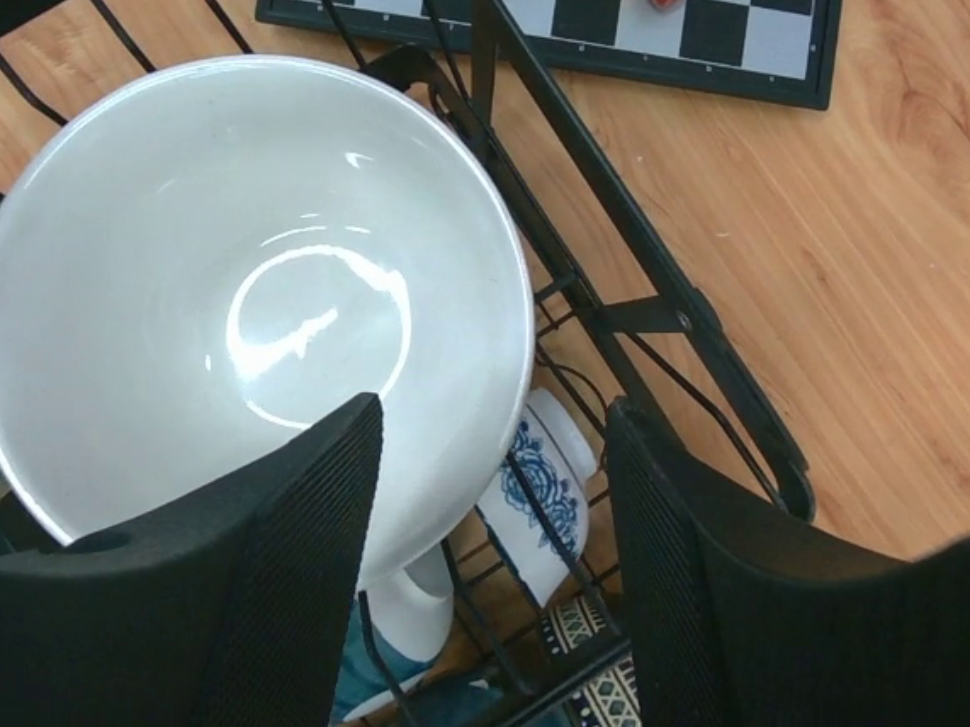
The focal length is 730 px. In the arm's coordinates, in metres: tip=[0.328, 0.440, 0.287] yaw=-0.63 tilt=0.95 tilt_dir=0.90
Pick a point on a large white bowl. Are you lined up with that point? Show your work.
Large white bowl: pixel (248, 264)
Spot straight below the gripper: (490, 409)
Error right in the image ≈ -0.060 m
Error up in the image ≈ 0.034 m
Image right, in the arm's axes = (cos(yaw), sin(yaw)) = (cos(-0.63), sin(-0.63)) = (0.808, -0.589)
Image up, in the arm's axes = (-sin(yaw), cos(yaw)) = (0.589, 0.808)
Move = error right * image right + error up * image up = -0.060 * (0.808, -0.589) + 0.034 * (0.589, 0.808) = (-0.028, 0.063) m
Goal = tip + move = (0.328, 0.440) + (-0.028, 0.063) = (0.300, 0.503) m
Length of the move = sqrt((-0.028)^2 + 0.063^2) = 0.069 m
Lined up (within 0.02 m)? 0.069 >= 0.02, so no
